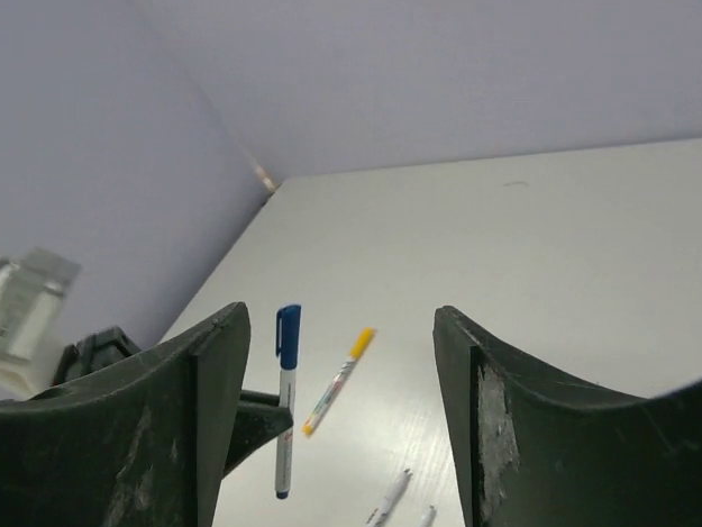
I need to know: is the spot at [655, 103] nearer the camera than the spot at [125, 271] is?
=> yes
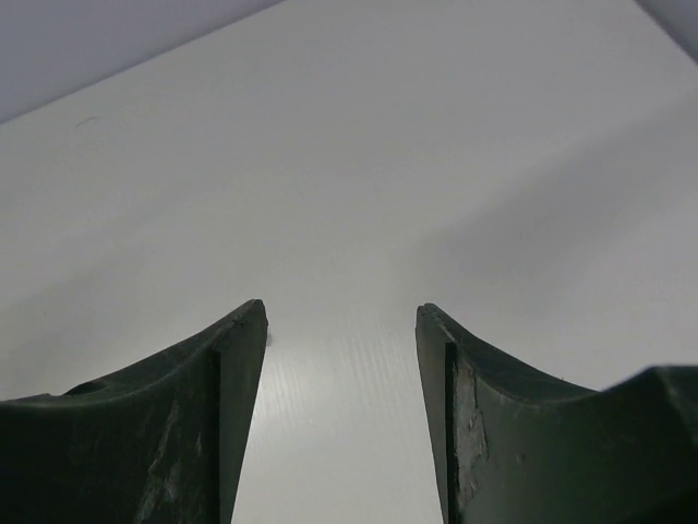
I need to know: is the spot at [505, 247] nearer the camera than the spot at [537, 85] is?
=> yes
